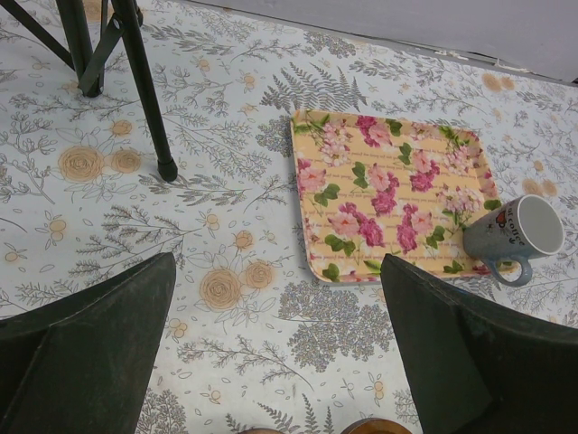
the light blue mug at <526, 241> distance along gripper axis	5 in
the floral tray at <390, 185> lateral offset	Right 5 in
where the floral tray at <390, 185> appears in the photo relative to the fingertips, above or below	Above
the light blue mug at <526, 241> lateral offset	Right 10 in
